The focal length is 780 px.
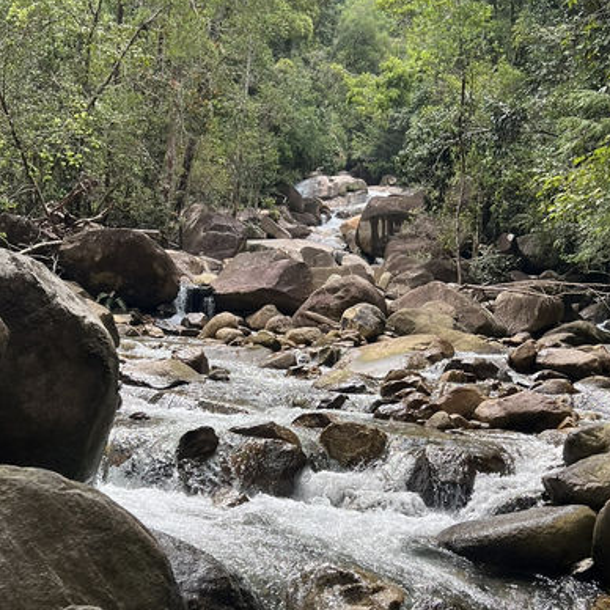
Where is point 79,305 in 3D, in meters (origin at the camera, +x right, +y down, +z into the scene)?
(-1.59, 0.01, 5.60)

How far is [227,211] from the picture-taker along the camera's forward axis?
27135mm

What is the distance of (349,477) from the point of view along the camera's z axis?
7.22 meters

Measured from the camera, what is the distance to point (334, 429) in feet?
25.2

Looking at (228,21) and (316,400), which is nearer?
(316,400)

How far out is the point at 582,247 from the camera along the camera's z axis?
15364 mm

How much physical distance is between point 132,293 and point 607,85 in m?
10.1

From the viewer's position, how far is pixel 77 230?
1776cm

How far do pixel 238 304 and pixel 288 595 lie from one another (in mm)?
13040

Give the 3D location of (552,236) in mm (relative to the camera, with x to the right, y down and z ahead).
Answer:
(5863, -1604, 18512)

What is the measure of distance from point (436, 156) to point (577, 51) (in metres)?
4.85

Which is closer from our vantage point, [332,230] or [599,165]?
[599,165]

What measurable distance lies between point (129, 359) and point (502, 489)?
696 centimetres

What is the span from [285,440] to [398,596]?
9.29ft

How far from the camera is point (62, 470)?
5370 millimetres

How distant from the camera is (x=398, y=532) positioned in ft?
20.0

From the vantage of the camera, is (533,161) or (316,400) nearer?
(316,400)

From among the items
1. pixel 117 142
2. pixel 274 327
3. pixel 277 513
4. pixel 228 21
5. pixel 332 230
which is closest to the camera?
pixel 277 513

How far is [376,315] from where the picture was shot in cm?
1558

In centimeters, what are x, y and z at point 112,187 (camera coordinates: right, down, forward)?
(-457, -276, 1897)

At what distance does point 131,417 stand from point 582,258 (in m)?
9.53

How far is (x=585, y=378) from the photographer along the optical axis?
35.5 feet

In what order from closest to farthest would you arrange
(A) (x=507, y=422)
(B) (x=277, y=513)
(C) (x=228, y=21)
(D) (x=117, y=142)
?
(B) (x=277, y=513) < (A) (x=507, y=422) < (D) (x=117, y=142) < (C) (x=228, y=21)
